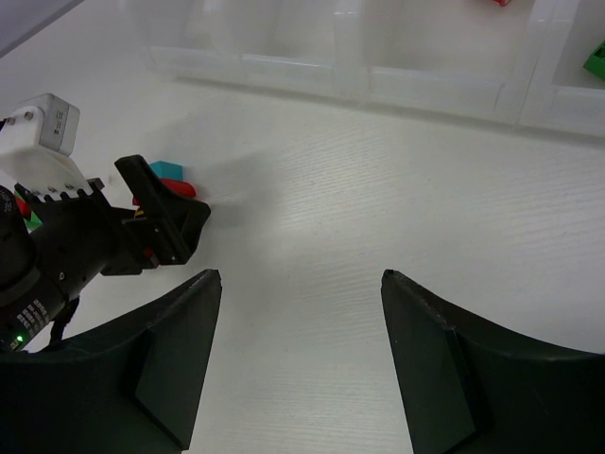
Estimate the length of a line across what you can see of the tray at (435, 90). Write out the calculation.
True size ≈ 37.8 cm
Edges: (152, 69), (584, 69)
Size in the image = 584 − 152 = 432 px
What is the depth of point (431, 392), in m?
0.09
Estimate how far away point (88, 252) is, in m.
0.28
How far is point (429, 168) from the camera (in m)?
0.29
